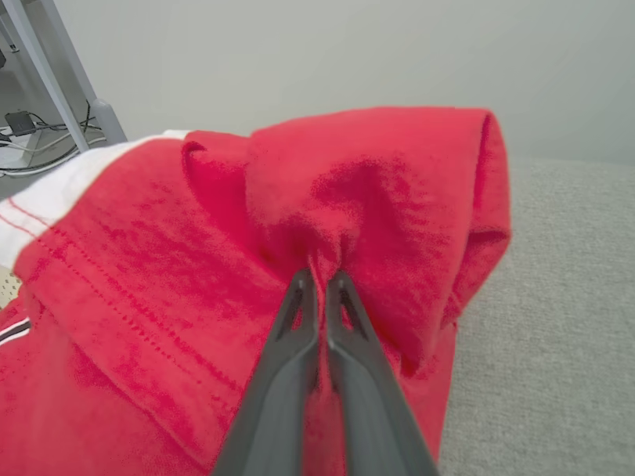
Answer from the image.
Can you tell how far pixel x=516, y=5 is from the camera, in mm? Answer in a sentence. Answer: The distance between the lens and pixel x=516, y=5 is 472 mm.
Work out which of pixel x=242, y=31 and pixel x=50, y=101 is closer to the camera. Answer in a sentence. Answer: In the comparison between pixel x=242, y=31 and pixel x=50, y=101, the closer to the camera is pixel x=242, y=31.
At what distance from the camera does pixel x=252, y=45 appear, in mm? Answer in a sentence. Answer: Relative to the camera, pixel x=252, y=45 sits at a depth of 597 mm.
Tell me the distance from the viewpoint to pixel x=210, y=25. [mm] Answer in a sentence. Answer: The scene depth at pixel x=210, y=25 is 595 mm.
